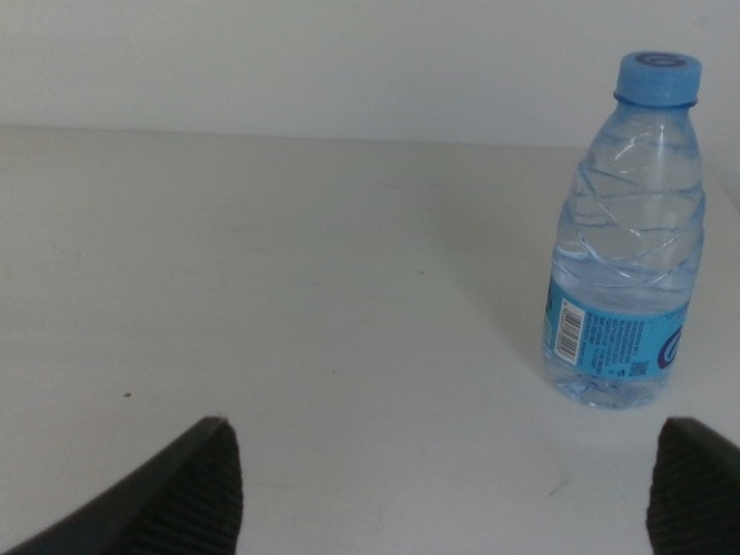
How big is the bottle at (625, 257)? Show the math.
True size ≈ 16.3 cm
Opposite edges: (599, 406), (663, 53)
Size in pixels = √((663 - 599)² + (406 - 53)²) = 359 px
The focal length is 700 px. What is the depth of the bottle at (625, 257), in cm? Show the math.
Distance = focal length · true size / size in pixels = 700 · 16.3 / 359 = 31.8 cm
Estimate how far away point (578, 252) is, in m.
0.312
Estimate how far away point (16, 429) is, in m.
0.330
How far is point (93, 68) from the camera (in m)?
0.618
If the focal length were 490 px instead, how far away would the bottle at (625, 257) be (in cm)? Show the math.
Distance = focal length · true size / size in pixels = 490 · 16.3 / 359 = 22.2 cm
